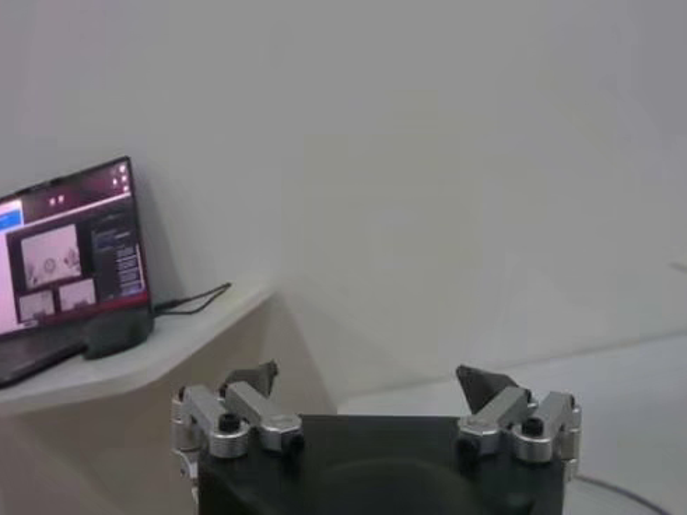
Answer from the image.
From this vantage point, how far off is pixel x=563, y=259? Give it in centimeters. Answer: 64.3 cm
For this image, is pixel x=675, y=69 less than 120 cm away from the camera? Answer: yes
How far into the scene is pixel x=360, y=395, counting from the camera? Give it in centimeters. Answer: 73.2 cm
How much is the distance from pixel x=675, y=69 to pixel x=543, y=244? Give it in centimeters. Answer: 27.4 cm
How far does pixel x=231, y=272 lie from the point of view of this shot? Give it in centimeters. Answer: 74.9 cm
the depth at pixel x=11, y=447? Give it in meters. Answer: 0.880 m
